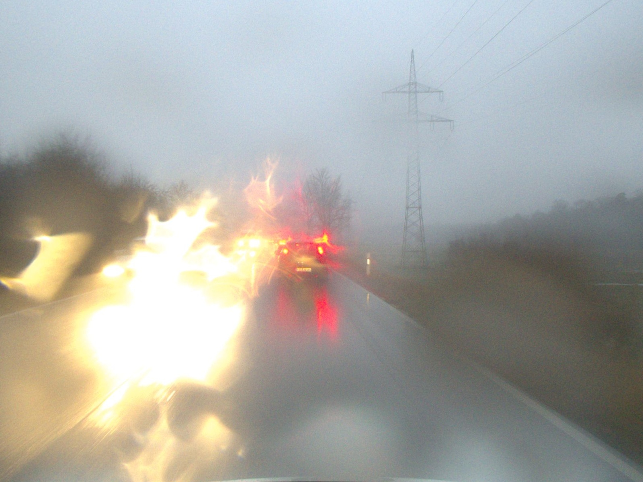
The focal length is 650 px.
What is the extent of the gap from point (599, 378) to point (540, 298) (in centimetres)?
900

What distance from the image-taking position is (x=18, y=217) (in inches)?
952

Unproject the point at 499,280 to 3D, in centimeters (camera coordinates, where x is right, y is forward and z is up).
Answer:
(503, 1841, -105)

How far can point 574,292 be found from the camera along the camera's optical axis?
41.8ft

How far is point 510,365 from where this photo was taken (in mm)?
8120

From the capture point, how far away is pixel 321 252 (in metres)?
20.6

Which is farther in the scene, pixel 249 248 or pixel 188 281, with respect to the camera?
pixel 249 248

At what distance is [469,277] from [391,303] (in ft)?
19.4

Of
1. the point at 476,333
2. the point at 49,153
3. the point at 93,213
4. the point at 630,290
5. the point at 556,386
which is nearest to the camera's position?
the point at 556,386

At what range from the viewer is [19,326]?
11113 millimetres

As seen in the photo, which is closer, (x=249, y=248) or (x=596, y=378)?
(x=596, y=378)

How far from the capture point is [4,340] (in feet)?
31.3

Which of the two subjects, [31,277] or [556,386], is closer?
[556,386]

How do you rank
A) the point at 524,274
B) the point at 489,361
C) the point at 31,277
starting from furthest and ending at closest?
the point at 31,277, the point at 524,274, the point at 489,361

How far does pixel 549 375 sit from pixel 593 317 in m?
6.47

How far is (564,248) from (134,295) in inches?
406

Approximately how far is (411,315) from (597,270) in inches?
153

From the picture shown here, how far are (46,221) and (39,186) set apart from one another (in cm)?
163

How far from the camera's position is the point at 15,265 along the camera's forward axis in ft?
72.3

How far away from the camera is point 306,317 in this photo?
67.0ft

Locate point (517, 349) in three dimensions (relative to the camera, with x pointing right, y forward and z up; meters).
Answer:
(2.81, 9.37, -1.48)

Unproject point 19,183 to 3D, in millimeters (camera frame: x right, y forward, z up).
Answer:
(-11896, 25293, 2163)

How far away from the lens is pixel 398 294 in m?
17.5
